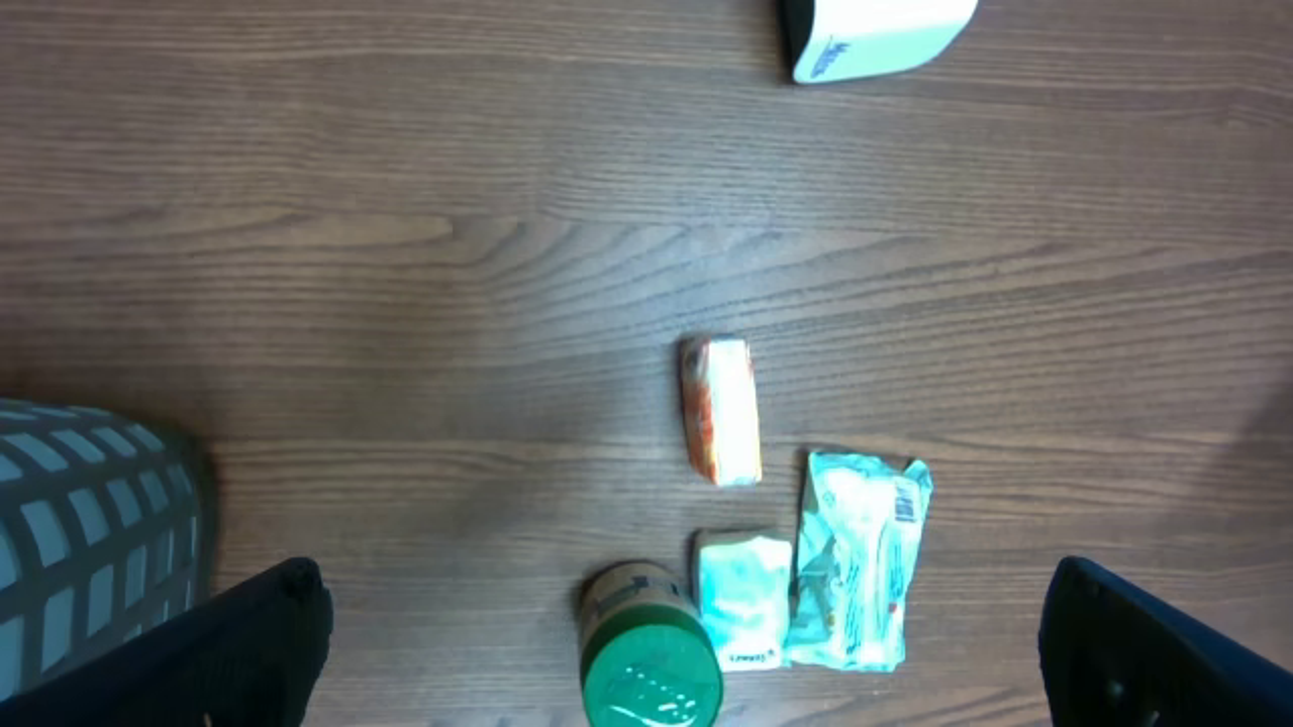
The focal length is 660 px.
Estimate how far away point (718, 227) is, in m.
0.38
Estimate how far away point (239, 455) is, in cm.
35.1
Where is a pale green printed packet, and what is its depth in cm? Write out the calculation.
Location: (863, 497)
Endpoints: (846, 668), (872, 458)
Size in the image = √((872 − 846)² + (668 − 458)²) = 212 px
True size ≈ 11.6 cm
Depth = focal length × true size / size in the image = 660 × 11.6 / 212 = 36.1 cm
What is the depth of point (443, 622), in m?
0.37
